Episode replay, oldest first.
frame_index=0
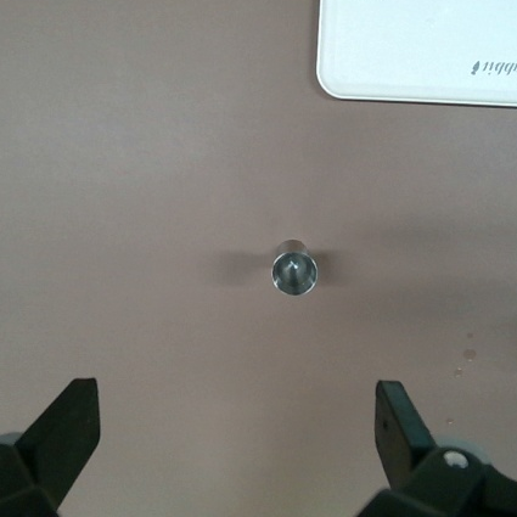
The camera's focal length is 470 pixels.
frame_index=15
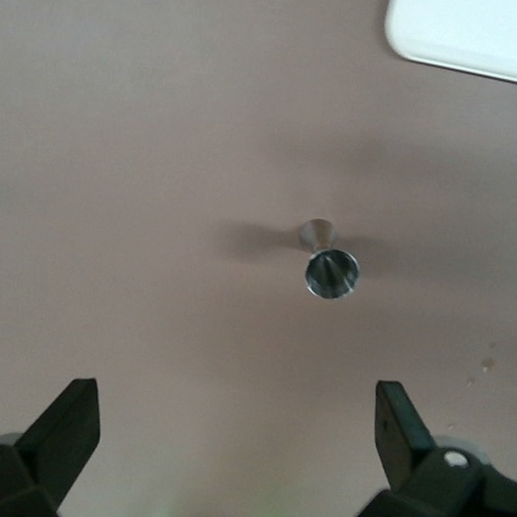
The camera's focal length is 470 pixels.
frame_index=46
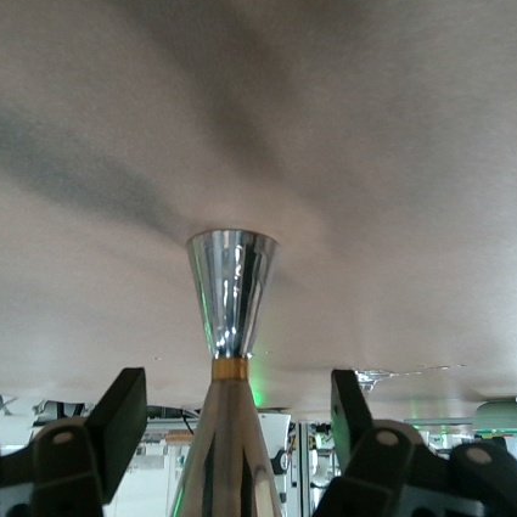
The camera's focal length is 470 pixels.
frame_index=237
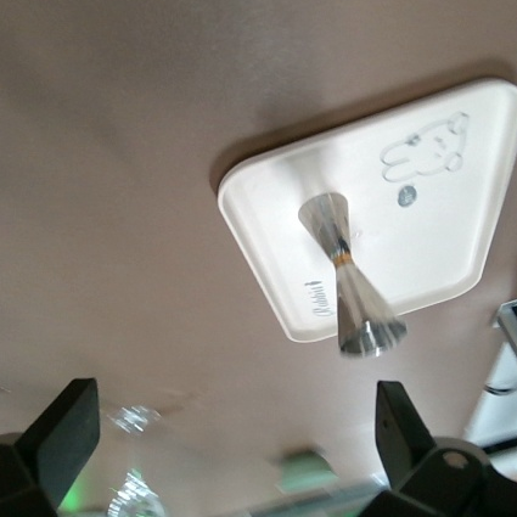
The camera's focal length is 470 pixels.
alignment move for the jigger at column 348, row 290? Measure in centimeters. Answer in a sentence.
The planar move that aligns the end effector with the jigger at column 348, row 290 is 6.5 centimetres right and 0.8 centimetres up.
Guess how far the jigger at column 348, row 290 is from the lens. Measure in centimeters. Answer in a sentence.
The estimated depth of the jigger at column 348, row 290 from the camera is 32.0 centimetres.
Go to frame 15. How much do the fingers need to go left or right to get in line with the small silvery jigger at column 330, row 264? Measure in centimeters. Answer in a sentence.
To line the gripper up with the small silvery jigger at column 330, row 264, it needs to move 6.5 centimetres right.
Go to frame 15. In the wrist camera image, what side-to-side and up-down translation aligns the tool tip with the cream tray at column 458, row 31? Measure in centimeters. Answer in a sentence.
Getting the TCP in line with the cream tray at column 458, row 31 takes 19.8 centimetres right and 23.1 centimetres up.
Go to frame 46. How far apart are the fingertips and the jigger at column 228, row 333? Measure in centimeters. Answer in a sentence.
The jigger at column 228, row 333 sits 3.1 centimetres from the gripper's fingertips.
